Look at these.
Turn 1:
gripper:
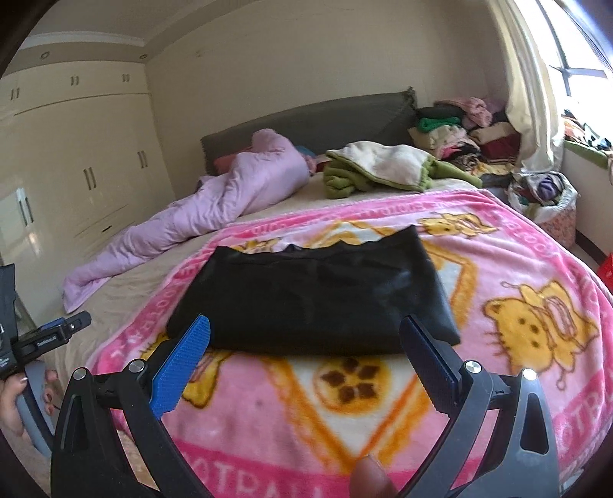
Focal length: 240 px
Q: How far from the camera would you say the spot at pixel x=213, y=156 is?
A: 86.2 inches
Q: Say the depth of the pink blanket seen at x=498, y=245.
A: 15.2 inches
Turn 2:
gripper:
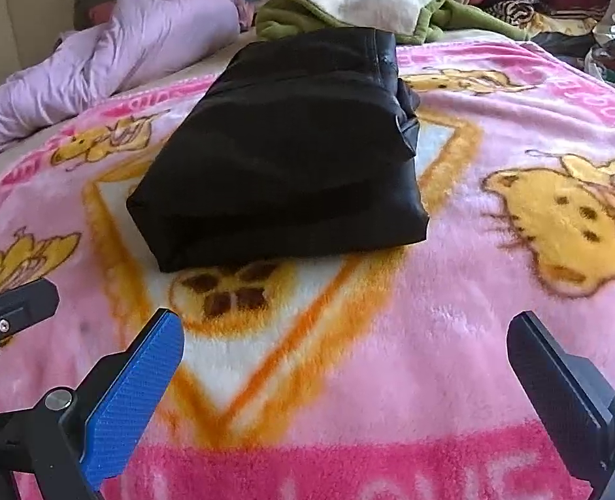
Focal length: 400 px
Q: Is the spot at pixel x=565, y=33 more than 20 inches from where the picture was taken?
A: yes
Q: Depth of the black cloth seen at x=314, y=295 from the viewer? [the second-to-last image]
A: 14.0 inches
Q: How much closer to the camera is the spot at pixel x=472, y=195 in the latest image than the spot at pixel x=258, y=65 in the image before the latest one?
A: 61.3 inches
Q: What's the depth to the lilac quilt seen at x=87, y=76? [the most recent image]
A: 34.3 inches
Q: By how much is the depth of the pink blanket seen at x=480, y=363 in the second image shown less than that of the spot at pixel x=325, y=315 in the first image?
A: 4.8 inches
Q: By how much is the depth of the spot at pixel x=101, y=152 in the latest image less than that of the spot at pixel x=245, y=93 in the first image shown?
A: 58.2 inches
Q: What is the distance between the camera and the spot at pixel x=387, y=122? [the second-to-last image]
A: 69.2 inches
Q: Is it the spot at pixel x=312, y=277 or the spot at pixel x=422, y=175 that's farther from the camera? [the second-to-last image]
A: the spot at pixel x=422, y=175
